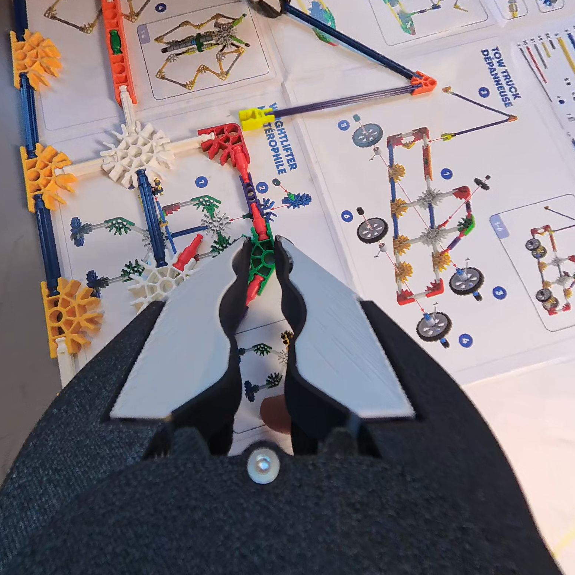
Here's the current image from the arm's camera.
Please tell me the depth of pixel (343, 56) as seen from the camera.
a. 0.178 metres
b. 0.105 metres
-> a.
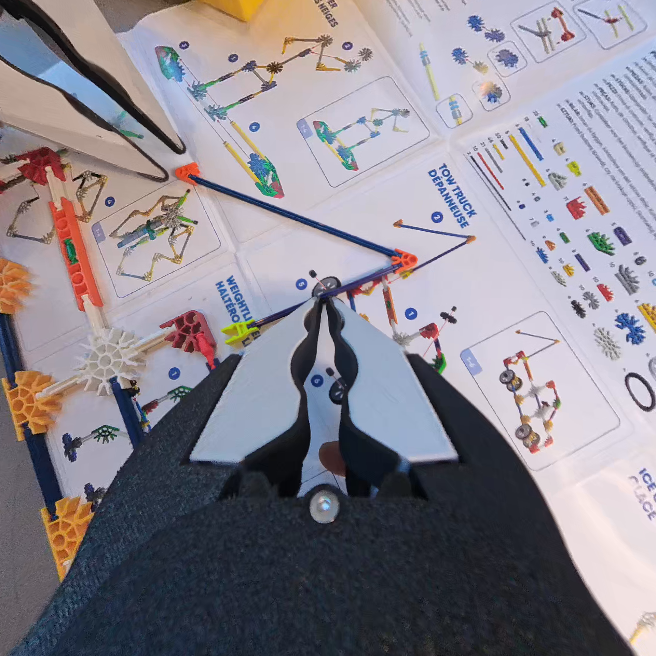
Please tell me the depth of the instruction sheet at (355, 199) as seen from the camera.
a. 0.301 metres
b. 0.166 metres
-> b.
